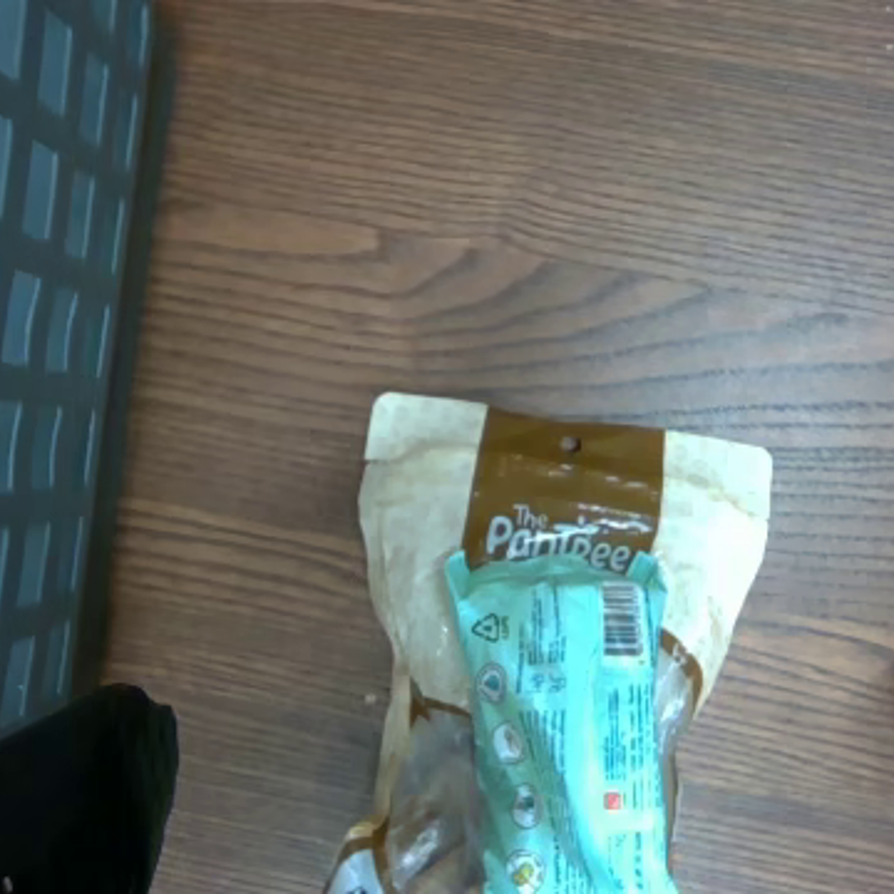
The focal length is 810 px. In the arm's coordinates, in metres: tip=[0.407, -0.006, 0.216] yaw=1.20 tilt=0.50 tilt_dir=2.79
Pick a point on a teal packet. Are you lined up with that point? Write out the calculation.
Teal packet: pixel (557, 617)
Spot straight below the gripper: (552, 569)
Error right in the picture ~ 0.003 m
Error up in the picture ~ -0.015 m
Picture right, in the arm's axes = (cos(yaw), sin(yaw)) = (cos(1.20), sin(1.20)) = (0.362, 0.932)
Picture up, in the arm's axes = (-sin(yaw), cos(yaw)) = (-0.932, 0.362)
Move = error right * picture right + error up * picture up = 0.003 * (0.362, 0.932) + (-0.015) * (-0.932, 0.362) = (0.015, -0.003) m
Goal = tip + move = (0.407, -0.006) + (0.015, -0.003) = (0.422, -0.009) m
Distance to move = sqrt(0.015**2 + (-0.003)**2) = 0.015 m
Lined up (within 0.02 m)? 0.015 < 0.02, so yes
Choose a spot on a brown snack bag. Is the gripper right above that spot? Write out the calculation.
Brown snack bag: pixel (502, 485)
Spot straight below the gripper: (552, 569)
Error right in the picture ~ -0.018 m
Error up in the picture ~ 0.029 m
Picture right, in the arm's axes = (cos(yaw), sin(yaw)) = (cos(1.20), sin(1.20)) = (0.362, 0.932)
Picture up, in the arm's axes = (-sin(yaw), cos(yaw)) = (-0.932, 0.362)
Move = error right * picture right + error up * picture up = -0.018 * (0.362, 0.932) + 0.029 * (-0.932, 0.362) = (-0.034, -0.006) m
Goal = tip + move = (0.407, -0.006) + (-0.034, -0.006) = (0.373, -0.012) m
Distance to move = sqrt((-0.034)**2 + (-0.006)**2) = 0.035 m
Lined up (within 0.02 m)? 0.035 >= 0.02, so no
